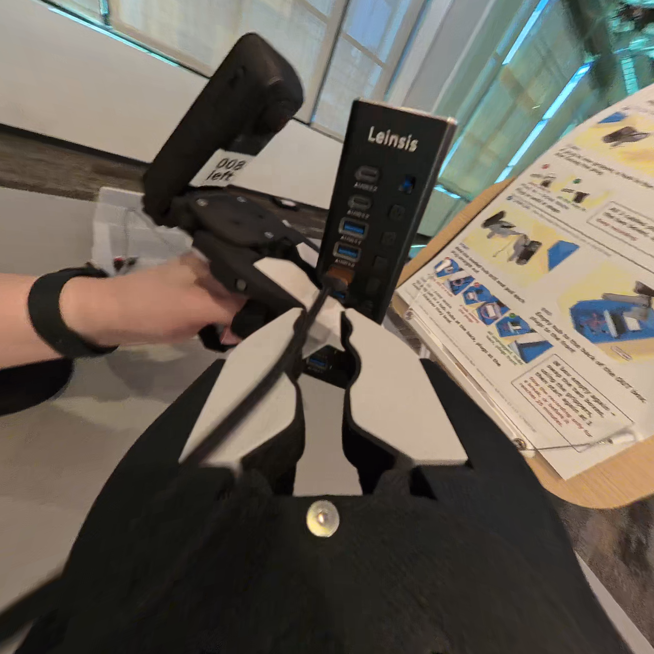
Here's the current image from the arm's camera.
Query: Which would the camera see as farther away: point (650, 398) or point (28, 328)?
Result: Point (650, 398) is the more distant one.
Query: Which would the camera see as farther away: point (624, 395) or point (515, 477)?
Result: Point (624, 395) is the more distant one.
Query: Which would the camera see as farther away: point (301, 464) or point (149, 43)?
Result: Point (149, 43) is the more distant one.
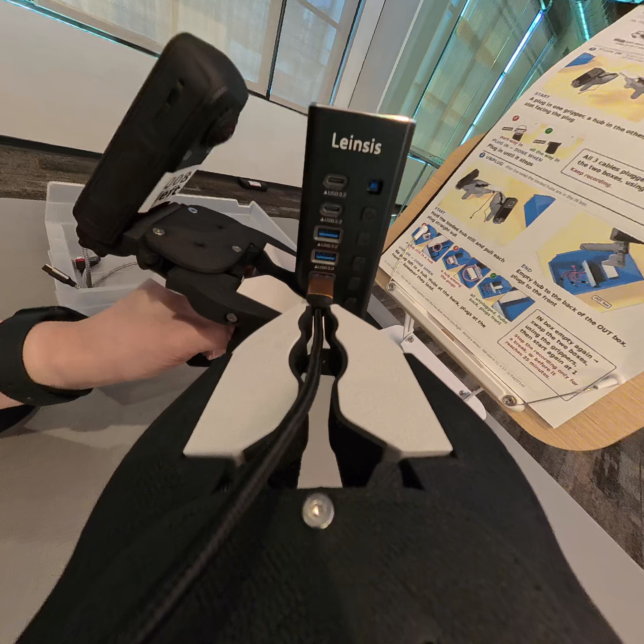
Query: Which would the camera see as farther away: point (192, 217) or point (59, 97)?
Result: Point (59, 97) is the more distant one.
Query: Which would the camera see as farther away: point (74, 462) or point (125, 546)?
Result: Point (74, 462) is the more distant one.
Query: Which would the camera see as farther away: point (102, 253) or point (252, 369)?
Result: Point (102, 253) is the more distant one.
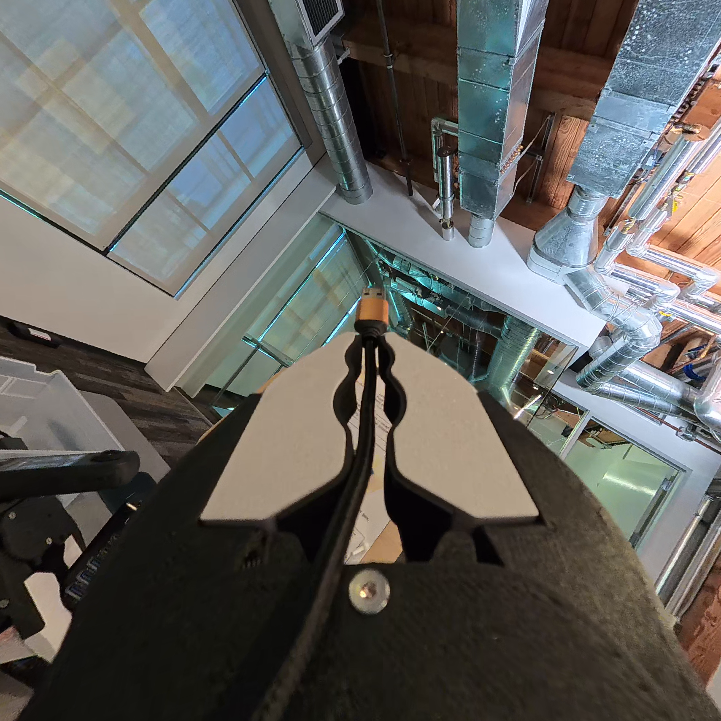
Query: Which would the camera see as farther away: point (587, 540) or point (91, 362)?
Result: Point (91, 362) is the more distant one.
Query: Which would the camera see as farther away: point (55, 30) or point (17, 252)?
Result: Point (17, 252) is the more distant one.
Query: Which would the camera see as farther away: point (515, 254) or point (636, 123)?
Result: Point (515, 254) is the more distant one.
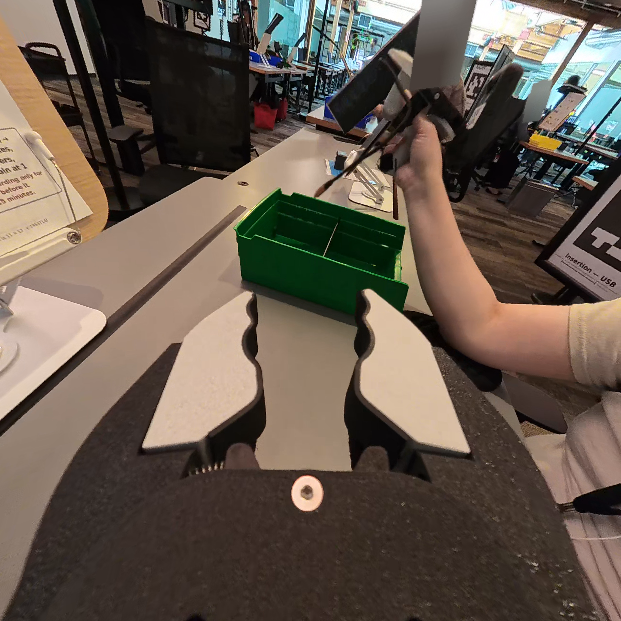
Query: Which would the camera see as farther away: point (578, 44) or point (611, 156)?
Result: Point (578, 44) is the more distant one.
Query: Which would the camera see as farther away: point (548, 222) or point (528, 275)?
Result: Point (548, 222) is the more distant one.
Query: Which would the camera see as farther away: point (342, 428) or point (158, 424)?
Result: Point (342, 428) is the more distant one.
